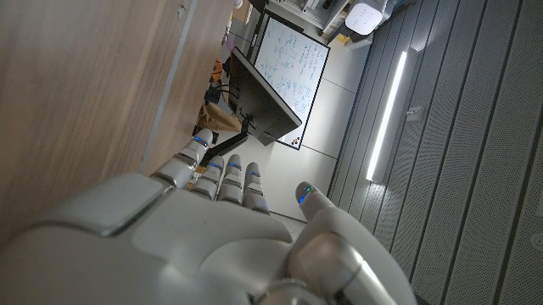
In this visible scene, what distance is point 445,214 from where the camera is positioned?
1243 millimetres

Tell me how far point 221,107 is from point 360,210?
1670 millimetres

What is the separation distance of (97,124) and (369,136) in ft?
7.750

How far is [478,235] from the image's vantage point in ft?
3.501

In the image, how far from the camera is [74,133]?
13.8 cm

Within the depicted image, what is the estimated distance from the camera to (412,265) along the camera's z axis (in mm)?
1340

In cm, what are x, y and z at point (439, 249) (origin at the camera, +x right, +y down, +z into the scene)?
(111.7, 55.8, 122.6)

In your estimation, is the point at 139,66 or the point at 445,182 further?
the point at 445,182

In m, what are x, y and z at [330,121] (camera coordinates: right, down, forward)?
(0.848, -0.445, 2.543)

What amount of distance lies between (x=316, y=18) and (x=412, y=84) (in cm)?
128.0

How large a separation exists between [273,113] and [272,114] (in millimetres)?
16

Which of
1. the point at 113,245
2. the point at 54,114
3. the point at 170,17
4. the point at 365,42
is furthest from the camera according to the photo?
the point at 365,42

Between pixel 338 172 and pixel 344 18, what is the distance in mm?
1677

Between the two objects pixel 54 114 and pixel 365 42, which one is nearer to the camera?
pixel 54 114

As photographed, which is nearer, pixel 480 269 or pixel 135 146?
pixel 135 146

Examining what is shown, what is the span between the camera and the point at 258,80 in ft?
2.360

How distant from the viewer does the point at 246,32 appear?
2.142m

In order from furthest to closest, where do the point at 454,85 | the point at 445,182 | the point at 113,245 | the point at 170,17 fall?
the point at 454,85
the point at 445,182
the point at 170,17
the point at 113,245

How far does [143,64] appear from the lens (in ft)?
0.648

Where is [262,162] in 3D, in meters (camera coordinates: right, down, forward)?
(-0.067, 0.061, 2.369)

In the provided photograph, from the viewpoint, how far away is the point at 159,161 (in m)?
0.341

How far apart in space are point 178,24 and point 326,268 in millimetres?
303

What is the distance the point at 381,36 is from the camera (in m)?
2.463
